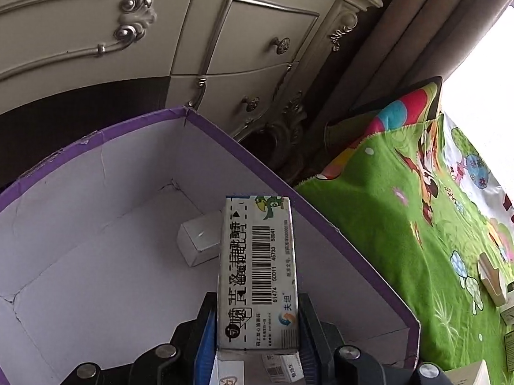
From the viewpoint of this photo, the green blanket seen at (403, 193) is 251 mm away.
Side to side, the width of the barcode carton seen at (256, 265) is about 32 mm.
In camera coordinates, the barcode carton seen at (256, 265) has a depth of 115 mm.
